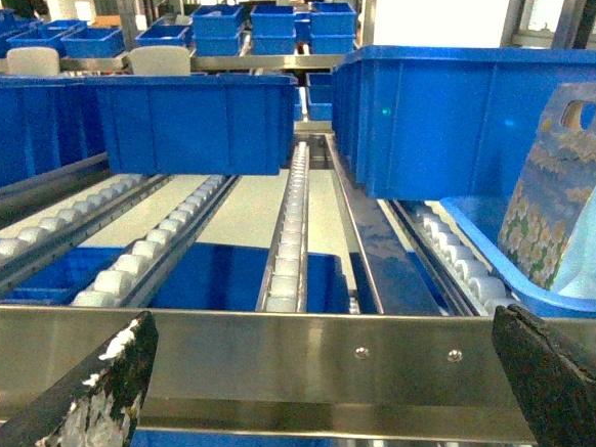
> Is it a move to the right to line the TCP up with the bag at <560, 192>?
yes
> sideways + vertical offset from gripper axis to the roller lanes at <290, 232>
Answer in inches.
0.4 inches left, 6.6 inches down
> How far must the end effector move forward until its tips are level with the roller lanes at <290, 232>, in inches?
12.6 inches
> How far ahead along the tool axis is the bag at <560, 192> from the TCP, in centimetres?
19.1 centimetres
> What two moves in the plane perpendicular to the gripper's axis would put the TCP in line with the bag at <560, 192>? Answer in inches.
7.3 inches right, 2.2 inches down
